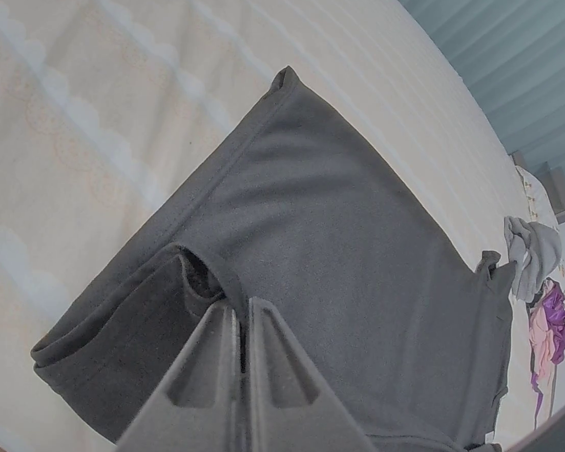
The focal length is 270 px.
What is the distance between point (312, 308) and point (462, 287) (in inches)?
10.31

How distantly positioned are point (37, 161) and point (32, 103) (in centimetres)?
3.7

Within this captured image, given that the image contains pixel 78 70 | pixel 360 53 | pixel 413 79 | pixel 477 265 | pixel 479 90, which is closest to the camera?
pixel 78 70

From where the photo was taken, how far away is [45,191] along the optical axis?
0.328 feet

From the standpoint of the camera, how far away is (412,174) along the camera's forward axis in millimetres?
315

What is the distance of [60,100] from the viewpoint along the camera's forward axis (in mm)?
107

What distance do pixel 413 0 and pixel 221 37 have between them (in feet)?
4.82

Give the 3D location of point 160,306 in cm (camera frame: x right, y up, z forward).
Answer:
(-5.3, -3.8, 11.2)

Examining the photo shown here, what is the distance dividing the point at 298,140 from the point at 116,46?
0.504 feet

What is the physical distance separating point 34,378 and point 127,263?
0.240 feet

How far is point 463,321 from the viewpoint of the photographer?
0.30 m

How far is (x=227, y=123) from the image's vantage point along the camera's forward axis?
17.4 cm

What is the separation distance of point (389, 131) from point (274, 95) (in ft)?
0.59

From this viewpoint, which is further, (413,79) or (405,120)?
(413,79)

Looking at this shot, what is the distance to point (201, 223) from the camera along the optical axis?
0.475 ft

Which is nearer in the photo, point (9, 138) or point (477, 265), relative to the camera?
point (9, 138)

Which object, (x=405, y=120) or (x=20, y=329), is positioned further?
(x=405, y=120)

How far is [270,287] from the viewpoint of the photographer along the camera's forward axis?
0.16 m

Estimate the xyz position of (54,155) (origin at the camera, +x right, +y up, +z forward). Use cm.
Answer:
(-11.8, 3.2, 10.4)

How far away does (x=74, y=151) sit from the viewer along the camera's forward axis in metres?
0.11

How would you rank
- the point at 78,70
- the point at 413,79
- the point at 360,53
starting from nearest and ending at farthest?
the point at 78,70 → the point at 360,53 → the point at 413,79

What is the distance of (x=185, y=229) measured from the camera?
13.8 cm

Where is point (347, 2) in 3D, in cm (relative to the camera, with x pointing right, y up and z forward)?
(14.4, 42.5, 40.5)
